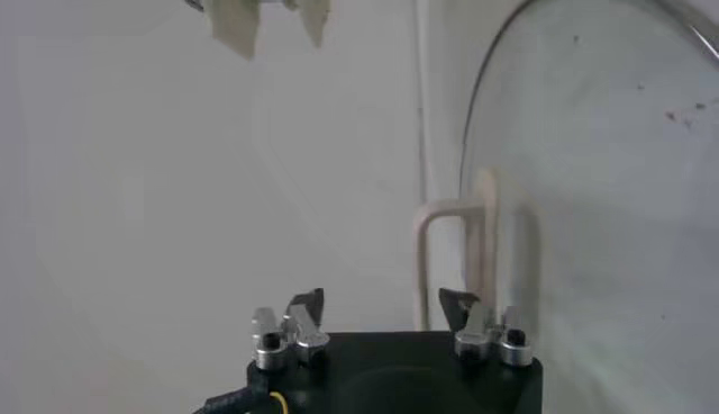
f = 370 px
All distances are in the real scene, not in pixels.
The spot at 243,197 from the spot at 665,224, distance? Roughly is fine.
551 millimetres

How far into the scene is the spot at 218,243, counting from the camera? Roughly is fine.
598 millimetres

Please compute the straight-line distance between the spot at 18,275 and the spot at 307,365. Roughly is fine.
702 millimetres

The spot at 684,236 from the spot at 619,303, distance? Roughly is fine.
43 millimetres

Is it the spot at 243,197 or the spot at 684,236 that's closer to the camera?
the spot at 684,236

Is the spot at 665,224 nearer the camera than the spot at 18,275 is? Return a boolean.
true

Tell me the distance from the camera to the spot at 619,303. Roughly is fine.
146 millimetres

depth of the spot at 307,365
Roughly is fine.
152 millimetres

